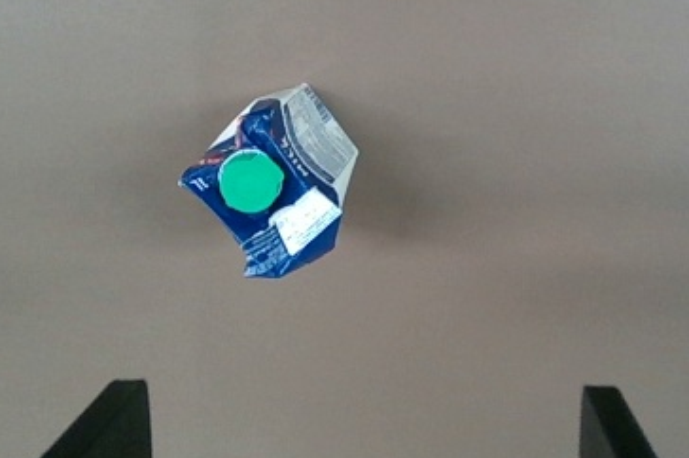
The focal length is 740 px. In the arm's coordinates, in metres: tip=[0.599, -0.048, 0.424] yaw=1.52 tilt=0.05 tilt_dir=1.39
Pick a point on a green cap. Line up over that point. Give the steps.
Green cap: pixel (250, 176)
Where the gripper would land: (376, 148)
Gap right in the image: about -0.065 m
Gap up in the image: about 0.013 m, ignoring height (the point only appears below the landing spot because of the viewpoint)
Image right, in the arm's axes = (cos(yaw), sin(yaw)) = (cos(1.52), sin(1.52)) = (0.051, 0.999)
Image up, in the arm's axes = (-sin(yaw), cos(yaw)) = (-0.999, 0.051)
Move = gap right * image right + gap up * image up = -0.065 * (0.051, 0.999) + 0.013 * (-0.999, 0.051) = (-0.016, -0.064) m
Target = tip + move = (0.599, -0.048) + (-0.016, -0.064) = (0.583, -0.112) m
Distance to move = sqrt((-0.016)^2 + (-0.064)^2) = 0.066 m
Lined up to begin with (within 0.02 m)? 0.066 >= 0.02, so no
